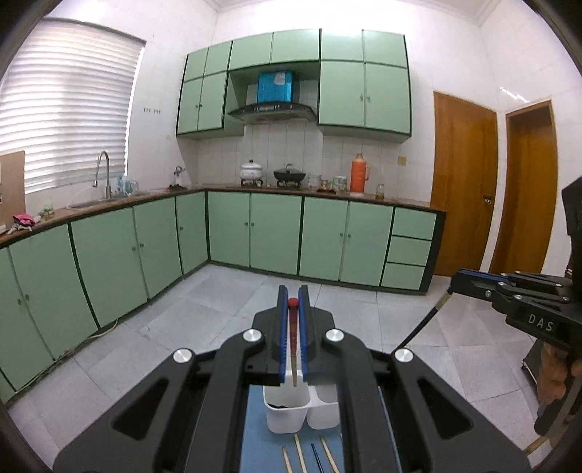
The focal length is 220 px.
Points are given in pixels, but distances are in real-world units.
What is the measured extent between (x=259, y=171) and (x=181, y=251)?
40.78 inches

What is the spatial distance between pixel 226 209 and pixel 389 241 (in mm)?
1444

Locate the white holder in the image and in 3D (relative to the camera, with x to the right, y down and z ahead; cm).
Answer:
(287, 411), at (-0.7, 25.2, 25.5)

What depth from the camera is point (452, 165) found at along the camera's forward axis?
1802 mm

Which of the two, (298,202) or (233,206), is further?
(233,206)

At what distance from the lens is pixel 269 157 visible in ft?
7.52

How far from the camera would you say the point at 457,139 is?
5.576 feet

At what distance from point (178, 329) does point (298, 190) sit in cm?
139.9

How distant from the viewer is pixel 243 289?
176.4cm

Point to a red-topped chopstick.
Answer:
(293, 338)

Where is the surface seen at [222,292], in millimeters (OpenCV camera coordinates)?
(-562, 427, 1693)

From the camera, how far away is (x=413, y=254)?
5.407 ft

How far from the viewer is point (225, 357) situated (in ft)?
0.21

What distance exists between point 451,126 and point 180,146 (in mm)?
2952

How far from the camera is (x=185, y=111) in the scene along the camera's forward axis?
6.266 ft

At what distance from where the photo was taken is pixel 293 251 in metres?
1.92

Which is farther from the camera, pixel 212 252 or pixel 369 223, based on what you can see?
pixel 212 252

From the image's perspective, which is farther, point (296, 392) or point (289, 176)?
point (289, 176)

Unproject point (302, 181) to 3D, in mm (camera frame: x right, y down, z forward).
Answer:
(93, -536, 2046)
